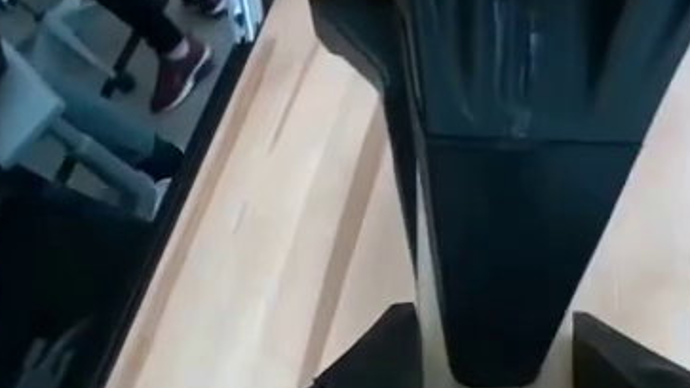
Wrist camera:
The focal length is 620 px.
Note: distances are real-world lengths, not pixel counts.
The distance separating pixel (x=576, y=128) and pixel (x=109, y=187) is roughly 1.076 m.
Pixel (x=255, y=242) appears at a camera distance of 0.385 m.
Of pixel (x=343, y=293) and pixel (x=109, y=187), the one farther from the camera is pixel (x=109, y=187).
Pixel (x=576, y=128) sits 0.073 m from the camera.
